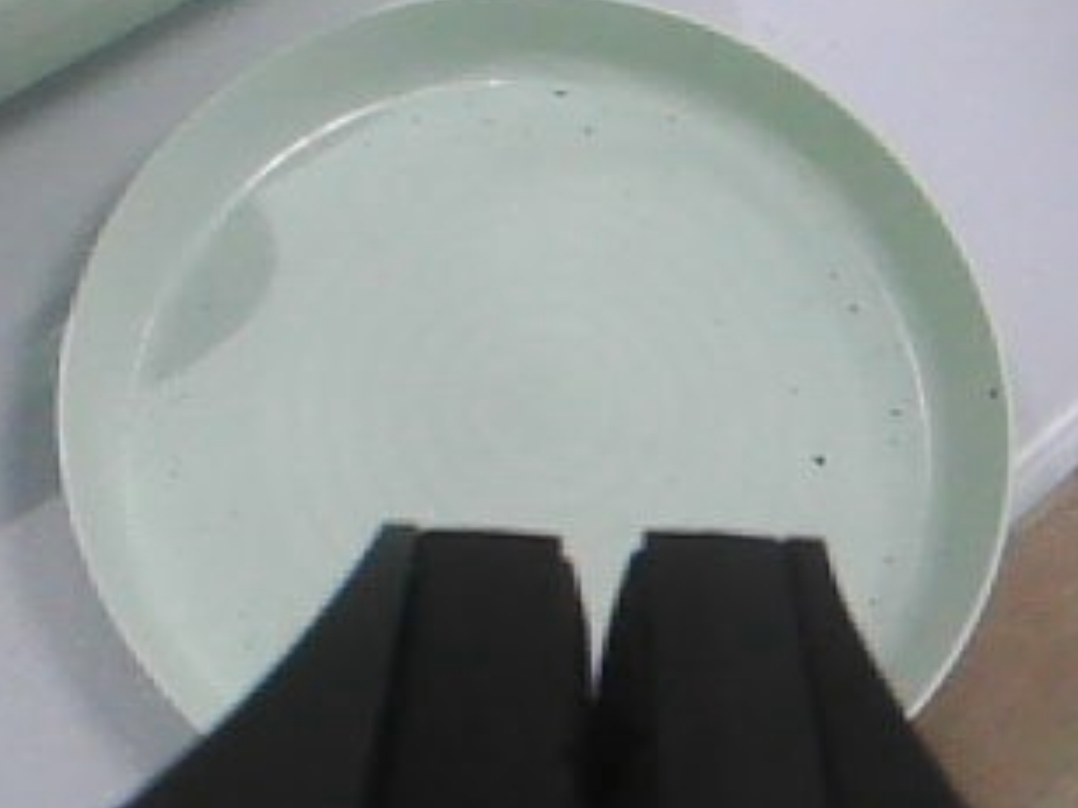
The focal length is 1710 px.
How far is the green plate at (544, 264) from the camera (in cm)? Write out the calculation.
Actual size ≈ 18.5 cm
Edge pixels: (62, 368), (992, 341)
Size in pixels = √((992 − 62)² + (368 − 341)²) = 930 px
Distance from the camera = focal length × actual size ÷ size in pixels = 1710 × 18.5 ÷ 930 = 34.0 cm
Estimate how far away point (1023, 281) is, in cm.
38.7
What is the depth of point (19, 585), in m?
0.323
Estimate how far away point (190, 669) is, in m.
0.308
